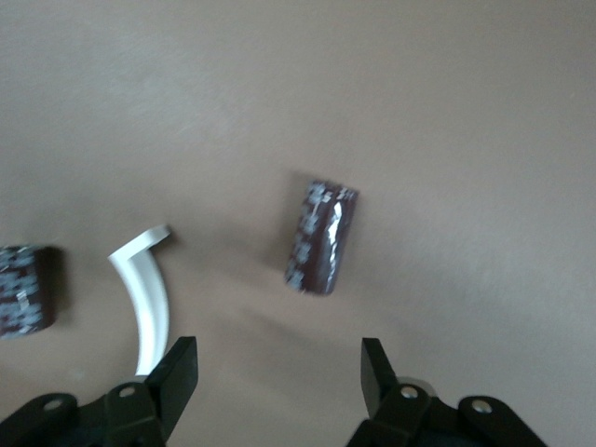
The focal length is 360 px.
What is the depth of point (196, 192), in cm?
21.4
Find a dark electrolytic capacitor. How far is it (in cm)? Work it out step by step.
Pixel: (321, 237)
Opposite edges: (305, 292), (335, 183)
Size in the image = sqrt((335 - 305)^2 + (292 - 183)^2) = 113 px
Actual size: about 6.2 cm
Distance = focal length * actual size / size in the image = 360 * 6.2 / 113 = 19.8 cm
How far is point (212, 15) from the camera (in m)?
0.20
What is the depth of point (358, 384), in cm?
23.9
